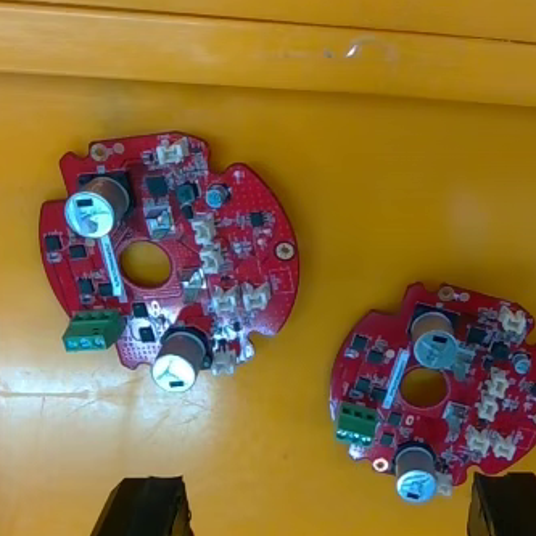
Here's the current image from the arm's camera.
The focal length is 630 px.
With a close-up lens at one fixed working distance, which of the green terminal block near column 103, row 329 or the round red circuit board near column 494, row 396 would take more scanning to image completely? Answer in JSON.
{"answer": "the round red circuit board"}
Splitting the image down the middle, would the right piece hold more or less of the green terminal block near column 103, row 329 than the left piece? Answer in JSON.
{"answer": "less"}
